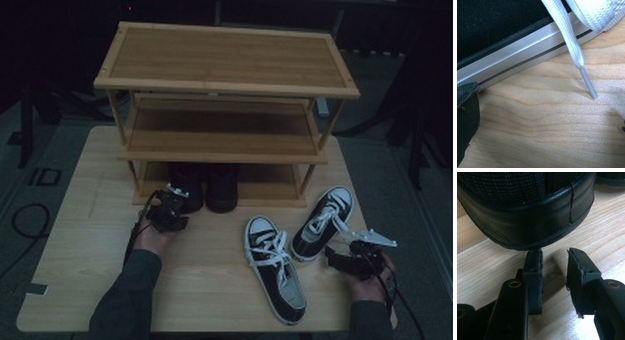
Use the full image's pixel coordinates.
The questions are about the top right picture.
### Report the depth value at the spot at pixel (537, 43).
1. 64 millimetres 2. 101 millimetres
2.

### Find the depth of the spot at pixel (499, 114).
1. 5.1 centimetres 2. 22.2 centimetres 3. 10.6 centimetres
3.

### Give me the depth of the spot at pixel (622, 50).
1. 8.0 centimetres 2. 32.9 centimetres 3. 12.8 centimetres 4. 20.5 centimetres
3.

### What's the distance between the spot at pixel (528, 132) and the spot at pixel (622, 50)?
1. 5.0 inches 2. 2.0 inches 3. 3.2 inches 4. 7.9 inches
3.

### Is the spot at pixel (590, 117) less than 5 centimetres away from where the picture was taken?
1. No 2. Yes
1.

